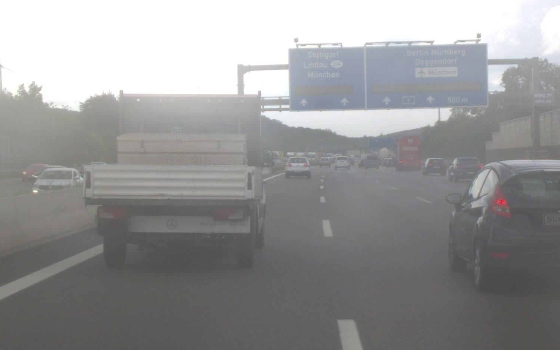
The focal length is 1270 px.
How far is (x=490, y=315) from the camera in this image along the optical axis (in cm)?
1218

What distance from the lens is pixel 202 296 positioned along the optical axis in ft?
46.5

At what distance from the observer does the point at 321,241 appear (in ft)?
75.1

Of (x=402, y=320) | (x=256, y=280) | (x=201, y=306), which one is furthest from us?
(x=256, y=280)

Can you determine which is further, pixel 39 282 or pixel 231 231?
pixel 39 282

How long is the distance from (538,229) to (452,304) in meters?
1.49

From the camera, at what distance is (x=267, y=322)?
460 inches

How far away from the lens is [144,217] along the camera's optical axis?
51.1 feet

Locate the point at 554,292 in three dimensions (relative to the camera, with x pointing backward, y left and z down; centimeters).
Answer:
(-1203, -260, 111)

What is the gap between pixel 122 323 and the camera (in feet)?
37.9

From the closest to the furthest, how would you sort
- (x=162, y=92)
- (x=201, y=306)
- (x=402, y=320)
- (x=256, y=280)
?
1. (x=402, y=320)
2. (x=201, y=306)
3. (x=256, y=280)
4. (x=162, y=92)

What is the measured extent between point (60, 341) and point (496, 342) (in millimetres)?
3592

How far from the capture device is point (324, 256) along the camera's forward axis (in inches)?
760

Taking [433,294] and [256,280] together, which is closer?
[433,294]

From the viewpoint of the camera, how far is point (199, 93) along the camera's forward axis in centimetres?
1660

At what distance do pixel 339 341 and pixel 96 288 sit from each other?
193 inches

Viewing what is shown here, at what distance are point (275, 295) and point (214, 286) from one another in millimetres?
864

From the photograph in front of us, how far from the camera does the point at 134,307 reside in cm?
1282

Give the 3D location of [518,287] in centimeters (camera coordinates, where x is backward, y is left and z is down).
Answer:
(-1202, -226, 105)

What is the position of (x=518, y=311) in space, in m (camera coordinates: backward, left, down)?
(-12.16, -2.29, 1.30)

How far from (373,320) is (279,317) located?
99 cm

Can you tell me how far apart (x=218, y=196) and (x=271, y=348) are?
3950 millimetres

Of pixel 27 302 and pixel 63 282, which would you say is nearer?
pixel 27 302
